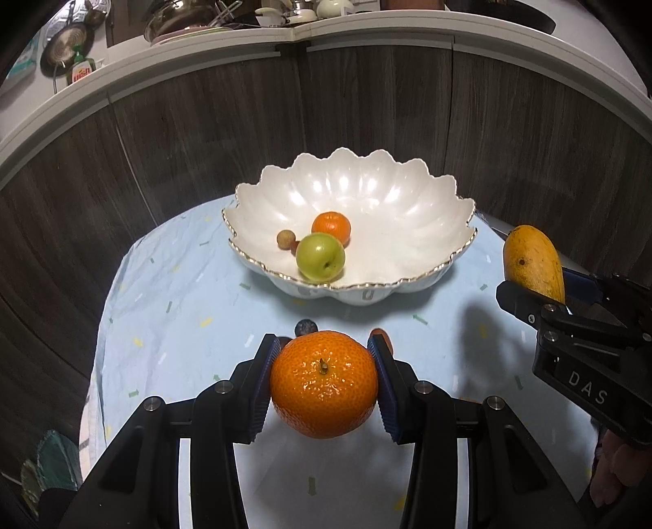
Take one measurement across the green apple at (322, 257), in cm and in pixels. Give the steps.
Actual span ≈ 4.7 cm
Edge pixels: (296, 257), (344, 257)
Span in pixels = 344 − 296 = 48 px
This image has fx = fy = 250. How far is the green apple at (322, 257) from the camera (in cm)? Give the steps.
Distance = focal length × actual span / span in pixels = 250 × 4.7 / 48 = 24.5 cm
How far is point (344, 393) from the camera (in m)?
0.081
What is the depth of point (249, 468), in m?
0.141
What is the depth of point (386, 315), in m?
0.231
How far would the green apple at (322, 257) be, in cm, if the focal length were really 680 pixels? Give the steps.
Distance = focal length × actual span / span in pixels = 680 × 4.7 / 48 = 66.6 cm
